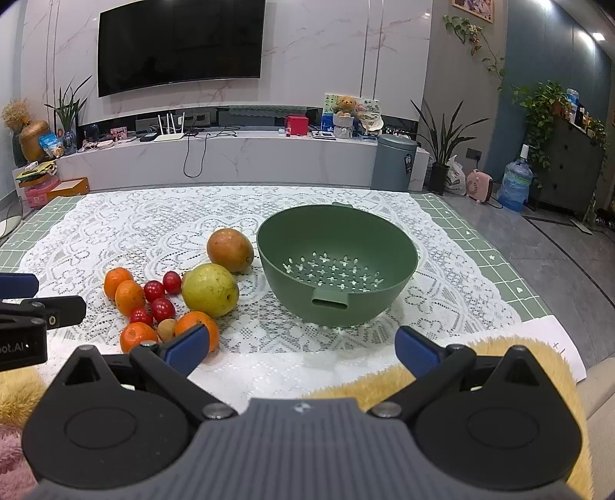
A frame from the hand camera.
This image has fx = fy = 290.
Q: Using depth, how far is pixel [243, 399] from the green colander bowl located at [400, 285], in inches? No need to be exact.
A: about 8 in
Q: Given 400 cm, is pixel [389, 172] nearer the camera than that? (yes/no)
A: yes
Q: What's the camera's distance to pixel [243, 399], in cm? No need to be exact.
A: about 25 cm
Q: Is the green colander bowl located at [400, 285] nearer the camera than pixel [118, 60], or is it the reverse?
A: the green colander bowl located at [400, 285]
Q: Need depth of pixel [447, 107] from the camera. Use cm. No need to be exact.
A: about 183 cm
